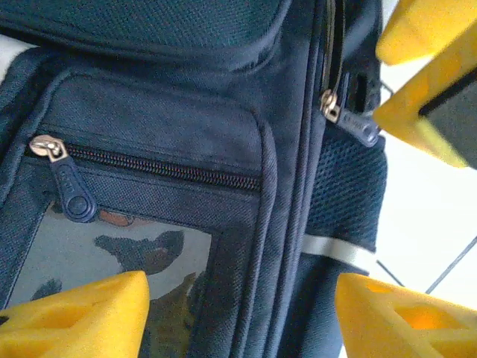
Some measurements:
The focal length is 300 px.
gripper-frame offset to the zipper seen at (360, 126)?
6.6 cm to the right, 2.7 cm up, 9.1 cm forward
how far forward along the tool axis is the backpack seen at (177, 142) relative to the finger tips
approximately 6.5 cm
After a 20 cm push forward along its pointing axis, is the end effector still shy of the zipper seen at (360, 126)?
no
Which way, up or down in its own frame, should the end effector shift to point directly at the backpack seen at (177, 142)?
up
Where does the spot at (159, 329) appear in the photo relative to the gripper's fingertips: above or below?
below
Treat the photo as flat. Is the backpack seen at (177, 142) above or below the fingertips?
above
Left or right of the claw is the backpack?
left
